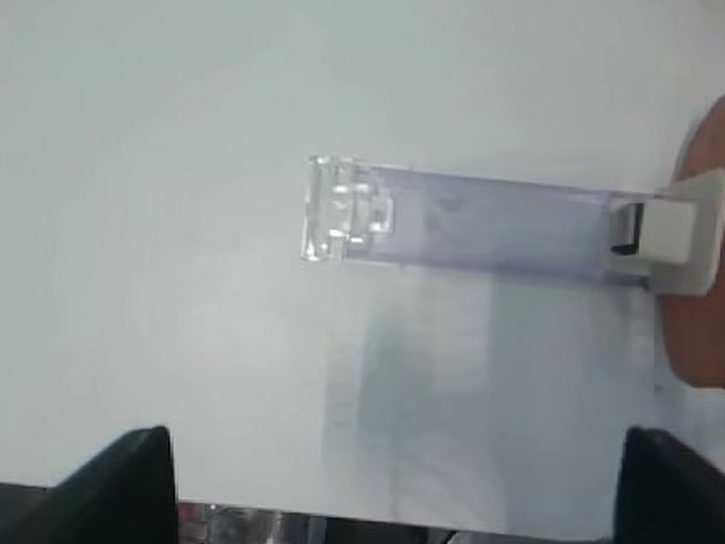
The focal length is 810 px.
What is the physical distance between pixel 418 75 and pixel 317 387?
0.12m

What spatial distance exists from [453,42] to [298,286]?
0.10 meters

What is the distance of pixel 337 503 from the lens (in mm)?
295

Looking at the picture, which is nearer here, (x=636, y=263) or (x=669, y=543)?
(x=669, y=543)

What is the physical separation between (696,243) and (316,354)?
0.13 meters

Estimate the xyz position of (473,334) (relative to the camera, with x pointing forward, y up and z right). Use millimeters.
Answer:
(293, -23, 40)

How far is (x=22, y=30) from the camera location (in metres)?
0.30

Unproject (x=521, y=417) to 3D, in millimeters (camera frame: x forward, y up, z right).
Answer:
(292, -53, 58)

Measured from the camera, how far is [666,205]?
24.9 centimetres

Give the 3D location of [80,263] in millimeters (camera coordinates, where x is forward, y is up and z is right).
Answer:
(297, 3, -102)

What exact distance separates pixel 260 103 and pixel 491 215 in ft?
0.31

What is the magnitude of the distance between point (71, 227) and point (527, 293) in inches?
6.56

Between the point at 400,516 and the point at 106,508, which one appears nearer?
the point at 106,508

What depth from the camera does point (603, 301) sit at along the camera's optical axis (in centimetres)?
29.1

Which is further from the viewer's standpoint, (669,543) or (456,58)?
(456,58)

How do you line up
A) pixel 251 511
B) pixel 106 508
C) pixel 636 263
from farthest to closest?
pixel 251 511 → pixel 636 263 → pixel 106 508

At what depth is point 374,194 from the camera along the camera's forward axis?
0.963 ft

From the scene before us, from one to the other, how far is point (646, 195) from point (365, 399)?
0.413 feet

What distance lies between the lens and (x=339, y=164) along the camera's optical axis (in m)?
0.29

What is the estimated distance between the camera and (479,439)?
0.29 m

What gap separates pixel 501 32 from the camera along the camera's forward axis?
0.29 metres

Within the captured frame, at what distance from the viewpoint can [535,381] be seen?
11.50 inches

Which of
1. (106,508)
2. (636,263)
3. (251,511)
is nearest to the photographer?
(106,508)
